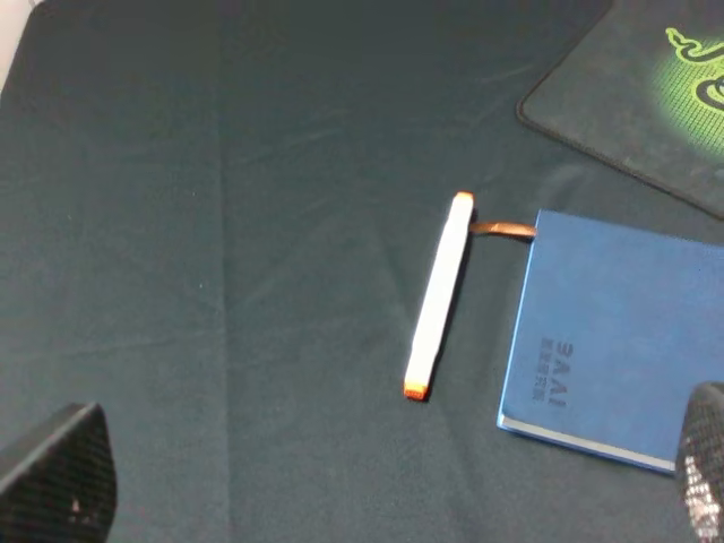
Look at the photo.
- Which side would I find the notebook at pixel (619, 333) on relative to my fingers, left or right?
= right
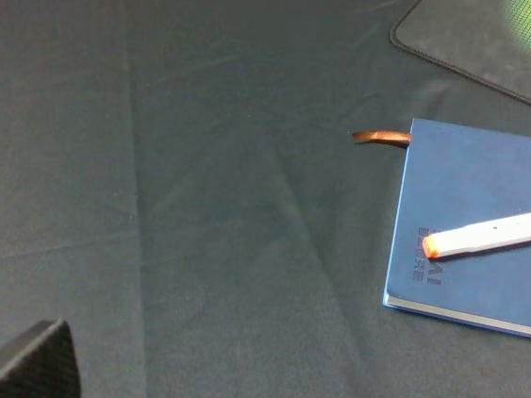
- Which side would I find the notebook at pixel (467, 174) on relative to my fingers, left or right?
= right
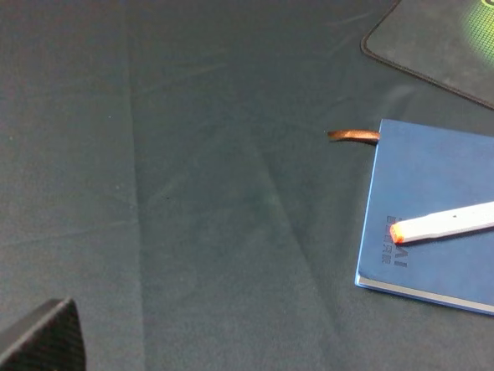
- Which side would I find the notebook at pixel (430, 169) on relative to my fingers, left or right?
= right
